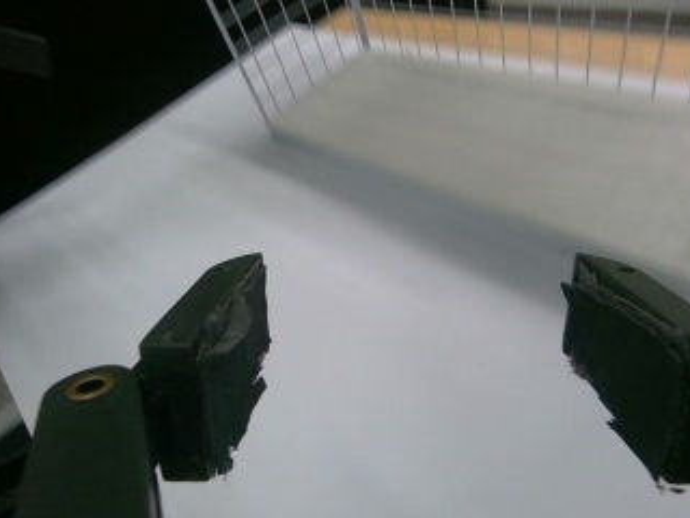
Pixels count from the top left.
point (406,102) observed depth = 43.3 cm
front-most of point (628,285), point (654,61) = point (628,285)
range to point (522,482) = 21.6 cm
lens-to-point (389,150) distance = 39.6 cm
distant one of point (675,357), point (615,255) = point (615,255)
